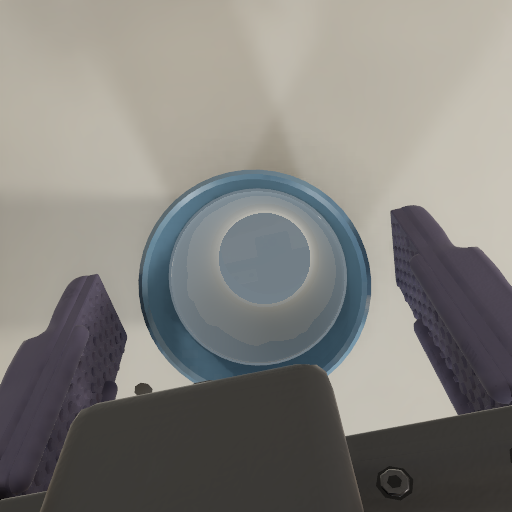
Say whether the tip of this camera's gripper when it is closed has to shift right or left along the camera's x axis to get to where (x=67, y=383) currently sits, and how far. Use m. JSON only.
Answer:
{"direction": "left", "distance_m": 0.044}

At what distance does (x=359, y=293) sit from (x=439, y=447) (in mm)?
91

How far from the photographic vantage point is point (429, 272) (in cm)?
11.7

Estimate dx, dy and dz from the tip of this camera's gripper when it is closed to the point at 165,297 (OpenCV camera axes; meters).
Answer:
(-0.031, 0.008, 0.015)

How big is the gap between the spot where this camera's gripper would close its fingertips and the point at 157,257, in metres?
0.033

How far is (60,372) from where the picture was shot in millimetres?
116

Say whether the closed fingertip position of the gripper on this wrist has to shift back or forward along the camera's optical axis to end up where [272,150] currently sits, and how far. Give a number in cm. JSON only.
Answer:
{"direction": "forward", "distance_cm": 9.0}

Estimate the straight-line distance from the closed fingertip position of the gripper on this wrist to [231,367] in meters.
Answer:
0.039

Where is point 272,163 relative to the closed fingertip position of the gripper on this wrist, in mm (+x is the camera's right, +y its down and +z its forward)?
(11, -56, 91)

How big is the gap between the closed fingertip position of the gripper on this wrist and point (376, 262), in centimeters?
11.3

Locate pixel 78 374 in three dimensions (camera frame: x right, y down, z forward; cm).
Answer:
(-4.8, 3.2, 12.7)

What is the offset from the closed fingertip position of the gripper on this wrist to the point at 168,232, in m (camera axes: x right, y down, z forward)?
(-0.028, -0.015, 0.004)

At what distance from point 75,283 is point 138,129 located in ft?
0.415

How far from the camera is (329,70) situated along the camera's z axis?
0.243 meters

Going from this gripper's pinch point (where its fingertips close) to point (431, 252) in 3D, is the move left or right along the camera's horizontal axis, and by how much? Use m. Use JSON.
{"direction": "right", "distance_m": 0.048}

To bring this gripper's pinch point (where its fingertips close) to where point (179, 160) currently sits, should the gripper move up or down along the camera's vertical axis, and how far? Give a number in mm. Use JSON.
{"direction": "up", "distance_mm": 58}

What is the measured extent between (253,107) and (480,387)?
18.8cm

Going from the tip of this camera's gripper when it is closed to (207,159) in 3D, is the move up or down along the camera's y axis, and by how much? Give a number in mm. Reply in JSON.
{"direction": "up", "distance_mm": 58}

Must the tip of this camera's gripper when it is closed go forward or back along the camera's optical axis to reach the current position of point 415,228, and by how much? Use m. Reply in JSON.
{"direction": "back", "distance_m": 0.023}

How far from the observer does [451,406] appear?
25.6 centimetres
